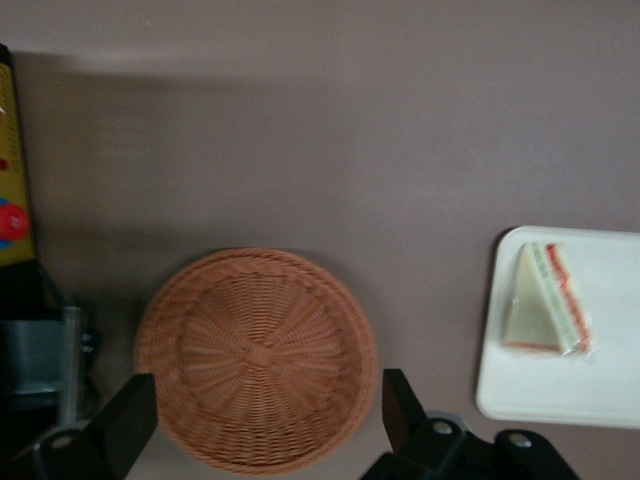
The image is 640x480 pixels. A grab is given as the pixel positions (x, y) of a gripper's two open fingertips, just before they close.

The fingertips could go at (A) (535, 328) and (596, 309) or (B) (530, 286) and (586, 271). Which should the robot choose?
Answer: A

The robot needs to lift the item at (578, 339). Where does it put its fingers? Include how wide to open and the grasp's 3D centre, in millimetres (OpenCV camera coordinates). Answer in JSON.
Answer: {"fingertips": [[542, 337], [595, 323]], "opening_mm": 72, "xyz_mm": [327, 113, 511]}

